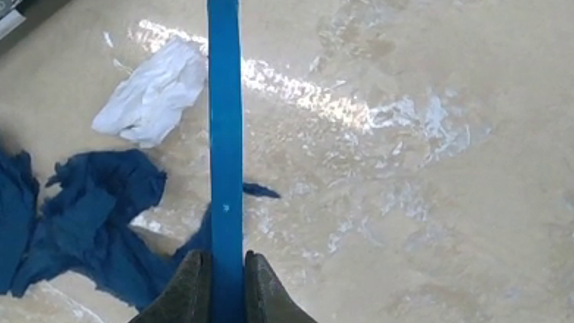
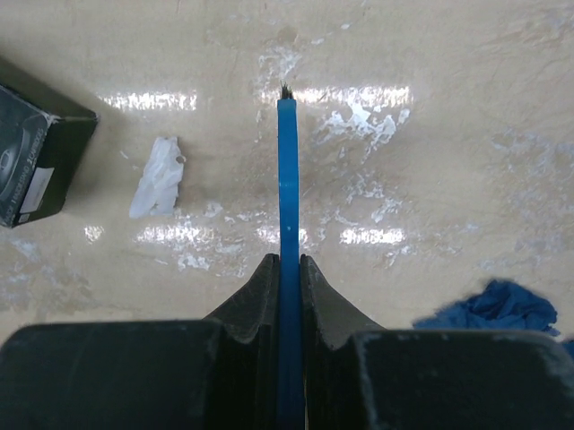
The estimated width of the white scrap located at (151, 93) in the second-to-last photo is 40mm.
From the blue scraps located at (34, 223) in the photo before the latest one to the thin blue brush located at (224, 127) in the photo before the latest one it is 238mm.
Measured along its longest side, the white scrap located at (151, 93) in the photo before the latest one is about 67mm.
